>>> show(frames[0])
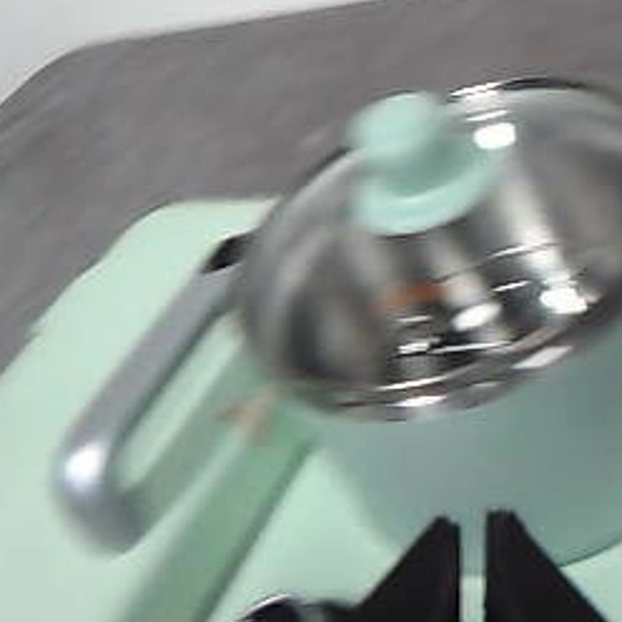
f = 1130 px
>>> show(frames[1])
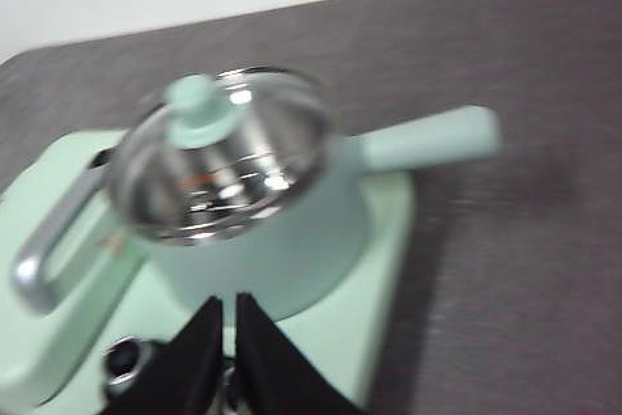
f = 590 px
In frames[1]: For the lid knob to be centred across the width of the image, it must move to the right.
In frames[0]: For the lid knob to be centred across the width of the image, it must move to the left.
